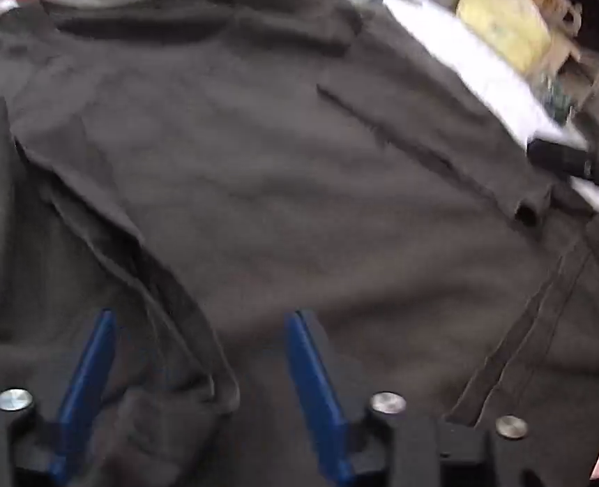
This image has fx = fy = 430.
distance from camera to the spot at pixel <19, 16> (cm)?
About 21.3 cm.

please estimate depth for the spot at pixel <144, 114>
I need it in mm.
About 214 mm.

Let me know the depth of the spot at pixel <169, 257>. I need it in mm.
About 173 mm.

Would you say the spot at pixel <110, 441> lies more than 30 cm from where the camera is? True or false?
False.

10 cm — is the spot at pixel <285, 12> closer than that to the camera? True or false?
False.

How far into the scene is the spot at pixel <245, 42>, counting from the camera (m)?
About 0.274 m.

